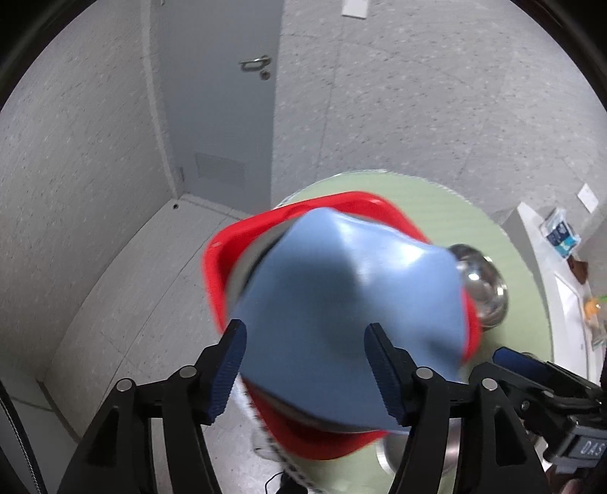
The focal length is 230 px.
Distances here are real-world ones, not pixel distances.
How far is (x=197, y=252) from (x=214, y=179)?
0.566 metres

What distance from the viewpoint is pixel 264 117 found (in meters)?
1.079

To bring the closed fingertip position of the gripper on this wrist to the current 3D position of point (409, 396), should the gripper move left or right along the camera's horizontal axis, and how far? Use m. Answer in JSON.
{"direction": "right", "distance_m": 0.036}

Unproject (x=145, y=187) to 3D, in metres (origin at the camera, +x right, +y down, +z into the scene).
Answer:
(-1.356, -0.656, 1.622)

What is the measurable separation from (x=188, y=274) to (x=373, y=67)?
164.6 cm

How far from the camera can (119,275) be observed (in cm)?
146.6

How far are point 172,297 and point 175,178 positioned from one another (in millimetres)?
1085

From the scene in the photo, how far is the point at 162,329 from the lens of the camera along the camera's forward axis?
1.304m

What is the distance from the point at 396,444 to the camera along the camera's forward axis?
0.201m

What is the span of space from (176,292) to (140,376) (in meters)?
0.644

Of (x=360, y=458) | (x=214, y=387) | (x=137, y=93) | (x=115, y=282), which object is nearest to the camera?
(x=214, y=387)

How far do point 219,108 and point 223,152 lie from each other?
33.4cm

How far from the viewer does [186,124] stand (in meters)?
1.282

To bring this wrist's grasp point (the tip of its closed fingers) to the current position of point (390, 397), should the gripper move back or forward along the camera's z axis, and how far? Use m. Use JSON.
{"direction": "back", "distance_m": 0.055}

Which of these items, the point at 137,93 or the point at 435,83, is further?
the point at 137,93

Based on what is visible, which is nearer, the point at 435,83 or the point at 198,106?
the point at 435,83

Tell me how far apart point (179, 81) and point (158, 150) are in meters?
0.742

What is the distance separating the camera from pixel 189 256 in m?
1.633

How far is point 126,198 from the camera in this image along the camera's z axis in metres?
1.475

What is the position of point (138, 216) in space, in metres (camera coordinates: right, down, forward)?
(-1.454, -0.419, 1.676)

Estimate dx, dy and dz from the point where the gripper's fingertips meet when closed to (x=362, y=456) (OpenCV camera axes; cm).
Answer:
(6.8, 18.6, 6.8)

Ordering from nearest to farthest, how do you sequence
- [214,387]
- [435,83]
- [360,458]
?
[214,387] → [360,458] → [435,83]

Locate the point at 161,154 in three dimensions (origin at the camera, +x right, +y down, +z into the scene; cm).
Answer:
(-122.1, -93.7, 159.8)

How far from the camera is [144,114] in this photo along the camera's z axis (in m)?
1.220

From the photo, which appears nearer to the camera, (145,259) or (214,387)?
(214,387)

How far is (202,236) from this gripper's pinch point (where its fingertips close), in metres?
1.819

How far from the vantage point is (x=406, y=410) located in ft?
0.199
